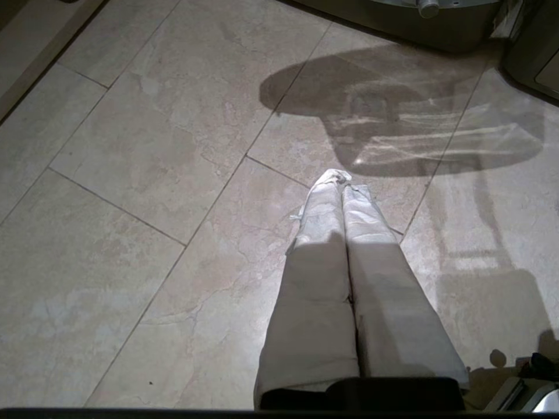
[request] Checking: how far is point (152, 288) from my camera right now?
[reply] 68.3 centimetres
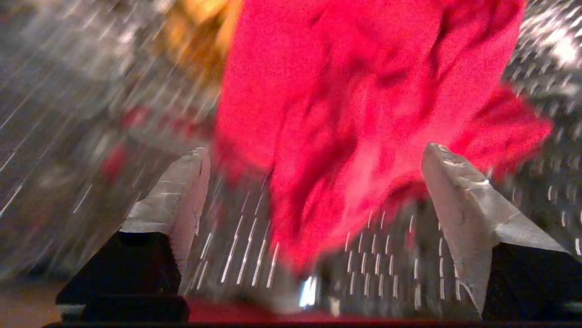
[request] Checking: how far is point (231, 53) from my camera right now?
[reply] 23.6 centimetres
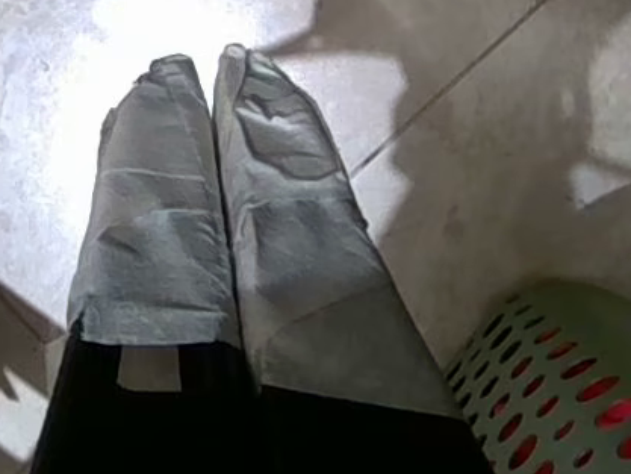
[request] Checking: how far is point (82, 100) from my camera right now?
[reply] 60.9 centimetres
